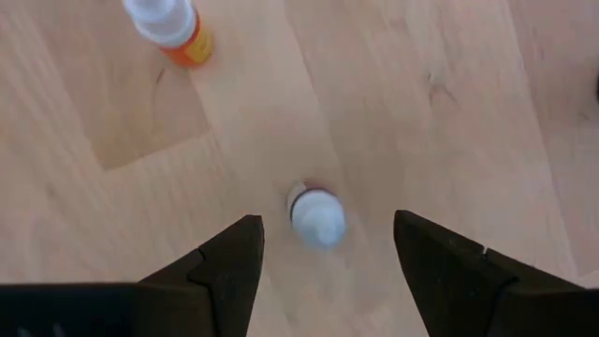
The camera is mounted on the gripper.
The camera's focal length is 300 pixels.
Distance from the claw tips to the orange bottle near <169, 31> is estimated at 80 millimeters.
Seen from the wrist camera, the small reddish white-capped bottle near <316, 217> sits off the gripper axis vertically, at 8 millimeters up.
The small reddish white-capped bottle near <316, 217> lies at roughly 95 millimeters from the camera.
